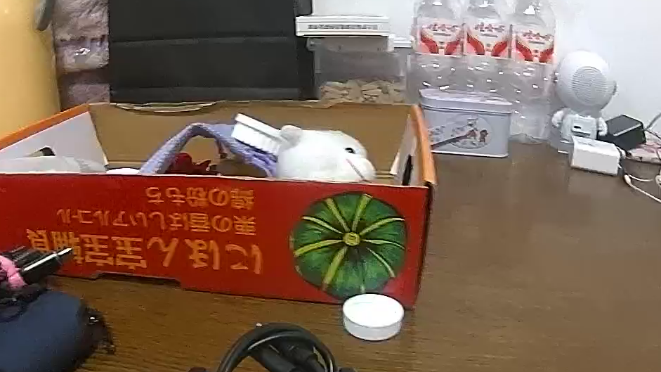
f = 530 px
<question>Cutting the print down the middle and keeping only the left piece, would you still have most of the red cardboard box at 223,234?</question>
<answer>yes</answer>
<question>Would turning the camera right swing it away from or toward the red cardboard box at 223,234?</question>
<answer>away from</answer>
